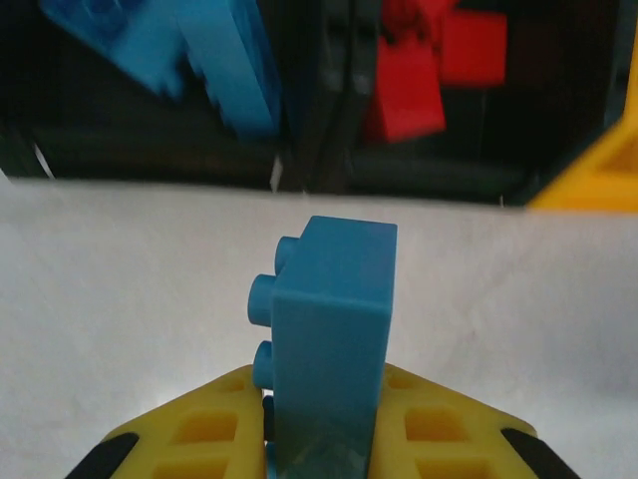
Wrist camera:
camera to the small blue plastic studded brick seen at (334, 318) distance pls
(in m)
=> I'd estimate 0.061 meters.
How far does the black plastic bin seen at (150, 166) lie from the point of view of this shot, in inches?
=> The camera is 6.2 inches from the black plastic bin seen at (150, 166).
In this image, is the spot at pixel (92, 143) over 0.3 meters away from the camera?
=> No
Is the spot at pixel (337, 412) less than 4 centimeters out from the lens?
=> No
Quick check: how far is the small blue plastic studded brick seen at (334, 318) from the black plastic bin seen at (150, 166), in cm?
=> Close to 12.5 centimeters.
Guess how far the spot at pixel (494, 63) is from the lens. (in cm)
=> It's about 20.8 centimeters away.
